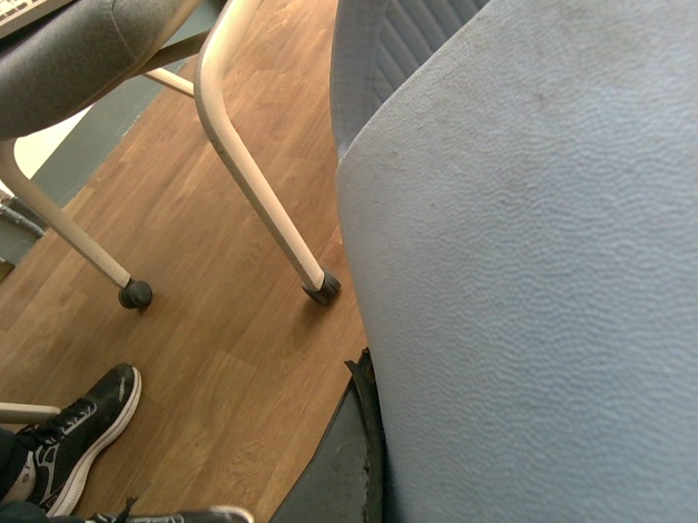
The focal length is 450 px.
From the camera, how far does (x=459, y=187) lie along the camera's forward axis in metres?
0.061

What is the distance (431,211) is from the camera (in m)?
0.063

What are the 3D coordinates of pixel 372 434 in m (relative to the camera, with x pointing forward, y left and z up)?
(0.065, -0.003, -0.026)

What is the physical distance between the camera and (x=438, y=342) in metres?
0.063

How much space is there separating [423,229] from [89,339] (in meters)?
1.076

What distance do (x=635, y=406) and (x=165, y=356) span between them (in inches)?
35.07

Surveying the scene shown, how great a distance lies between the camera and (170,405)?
30.40 inches

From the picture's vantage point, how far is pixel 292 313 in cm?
75.9

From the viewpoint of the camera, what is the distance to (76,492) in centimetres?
74.4

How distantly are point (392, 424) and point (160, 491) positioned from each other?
0.775 metres

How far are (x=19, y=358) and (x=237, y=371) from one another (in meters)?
0.644

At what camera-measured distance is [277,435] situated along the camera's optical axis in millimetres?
656

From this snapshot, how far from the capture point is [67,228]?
2.475 ft

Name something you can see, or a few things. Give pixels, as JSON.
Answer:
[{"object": "chair leg", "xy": [249, 178]}]

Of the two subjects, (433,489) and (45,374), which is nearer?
(433,489)

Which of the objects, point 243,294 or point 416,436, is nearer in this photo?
point 416,436

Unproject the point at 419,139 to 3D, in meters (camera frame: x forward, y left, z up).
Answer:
(0.066, -0.010, 0.018)
